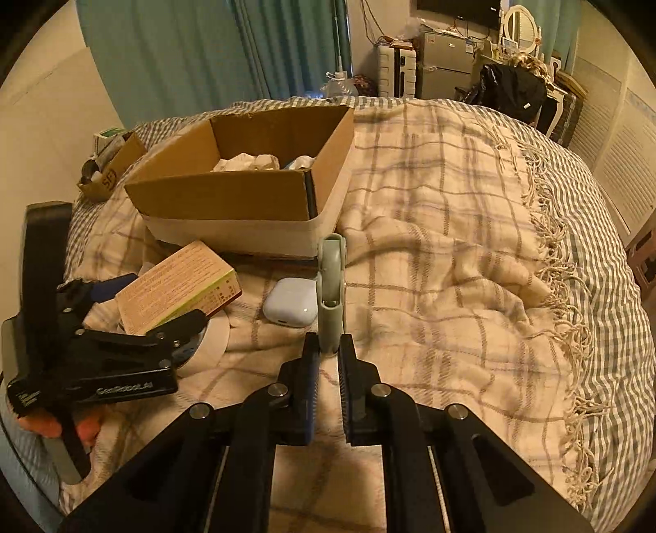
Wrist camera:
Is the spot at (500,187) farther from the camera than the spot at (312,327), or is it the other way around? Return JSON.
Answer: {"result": "spot at (500,187)"}
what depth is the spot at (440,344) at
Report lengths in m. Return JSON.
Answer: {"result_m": 0.165}
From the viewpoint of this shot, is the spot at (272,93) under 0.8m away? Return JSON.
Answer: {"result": false}
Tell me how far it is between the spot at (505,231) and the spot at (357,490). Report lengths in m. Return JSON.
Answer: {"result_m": 0.298}
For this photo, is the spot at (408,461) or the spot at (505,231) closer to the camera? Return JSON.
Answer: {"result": "spot at (408,461)"}
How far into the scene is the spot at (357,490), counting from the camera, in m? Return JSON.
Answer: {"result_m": 0.088}
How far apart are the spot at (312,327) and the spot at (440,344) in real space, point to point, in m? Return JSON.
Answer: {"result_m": 0.104}
